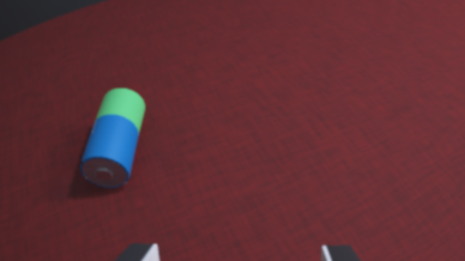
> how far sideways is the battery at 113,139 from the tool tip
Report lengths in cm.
left by 6.5 cm
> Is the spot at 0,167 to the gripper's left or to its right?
left
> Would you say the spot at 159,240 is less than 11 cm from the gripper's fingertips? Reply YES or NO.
YES
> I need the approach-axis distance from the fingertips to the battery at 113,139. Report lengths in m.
0.051 m
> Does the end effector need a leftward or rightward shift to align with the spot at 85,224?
left
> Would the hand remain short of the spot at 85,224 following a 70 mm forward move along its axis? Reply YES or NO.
NO
